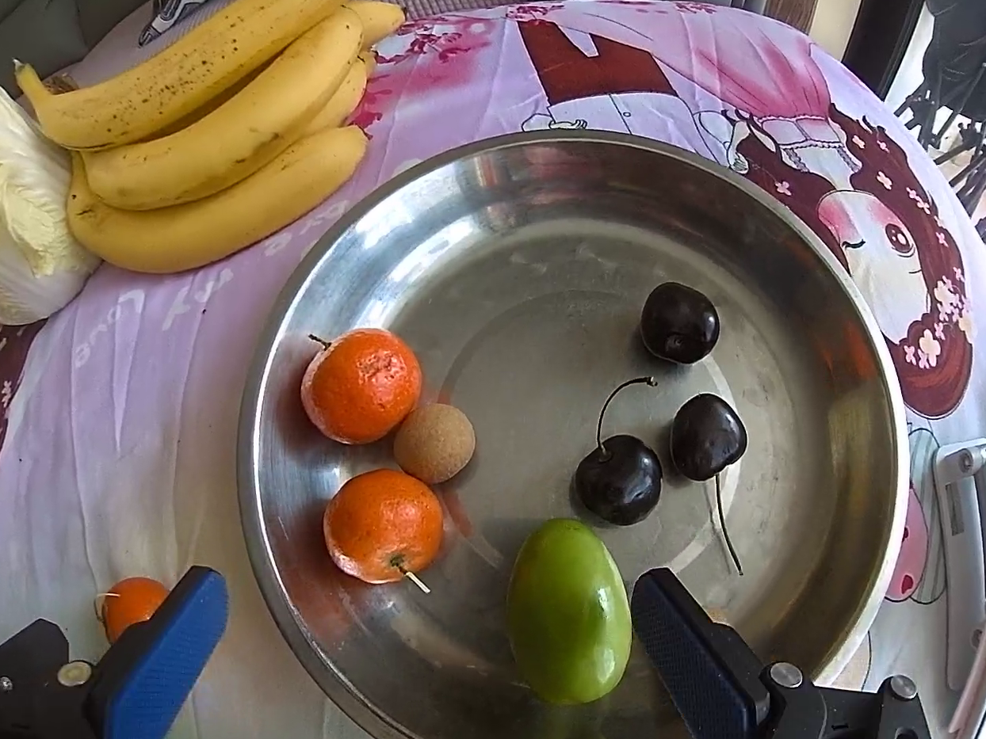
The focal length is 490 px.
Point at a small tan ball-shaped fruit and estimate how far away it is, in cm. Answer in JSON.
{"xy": [434, 442], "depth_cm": 15.2}
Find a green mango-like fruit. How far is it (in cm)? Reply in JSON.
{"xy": [569, 611], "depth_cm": 12.2}
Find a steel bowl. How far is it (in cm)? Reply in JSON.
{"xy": [837, 314], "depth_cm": 13.0}
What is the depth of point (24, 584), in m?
0.193
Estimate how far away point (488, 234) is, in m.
0.189
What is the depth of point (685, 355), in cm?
15.2
